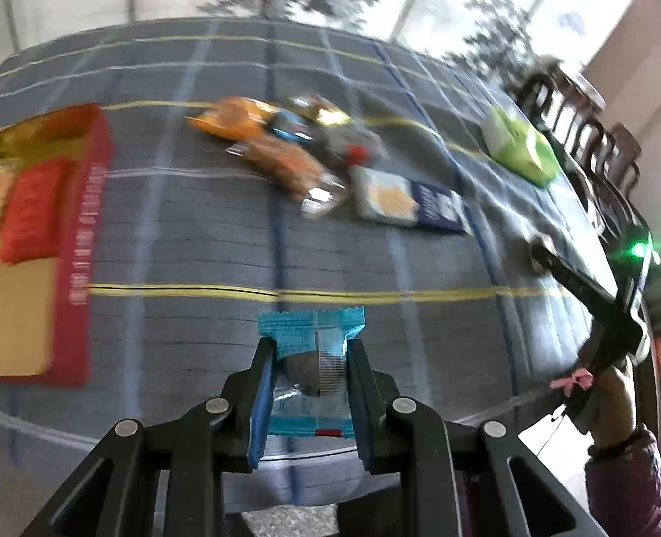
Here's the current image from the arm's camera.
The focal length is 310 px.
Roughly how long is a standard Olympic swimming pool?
An Olympic swimming pool is 50 metres long.

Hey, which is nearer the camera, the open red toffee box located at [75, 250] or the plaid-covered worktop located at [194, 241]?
The open red toffee box.

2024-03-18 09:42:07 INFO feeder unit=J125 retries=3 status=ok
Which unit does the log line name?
The log line names unit J125.

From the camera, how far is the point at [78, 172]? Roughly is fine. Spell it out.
One hundred forty-nine millimetres.

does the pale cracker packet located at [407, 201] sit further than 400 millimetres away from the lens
No.

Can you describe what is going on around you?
I'm looking over a table covered with a dark plaid cloth, with a small packet between my gripper's jaws and several other wrapped packets further back. A red box sits on the left, and on the right a person's hand is holding another black gripper-like device. Dark chairs stand behind the table on the right.

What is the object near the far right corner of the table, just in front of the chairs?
A light green plastic-wrapped pack

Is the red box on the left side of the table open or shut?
The red box is open, with its inside and some contents showing.

